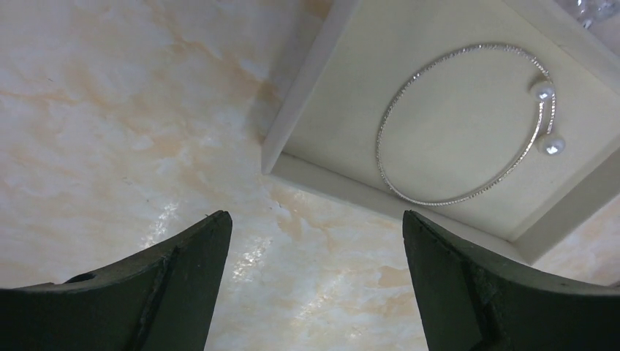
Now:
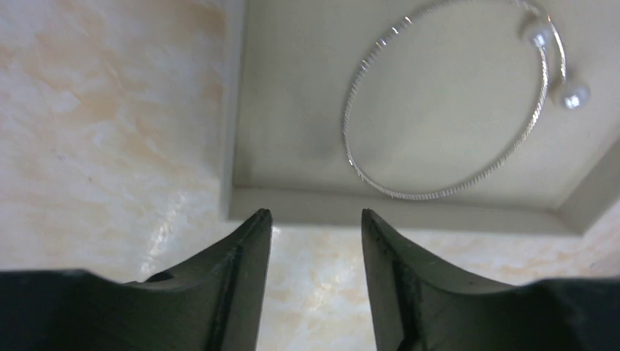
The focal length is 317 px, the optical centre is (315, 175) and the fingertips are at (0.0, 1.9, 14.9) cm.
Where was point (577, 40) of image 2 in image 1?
[565, 102]
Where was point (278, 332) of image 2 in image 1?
[280, 337]
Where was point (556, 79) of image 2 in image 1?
[544, 130]
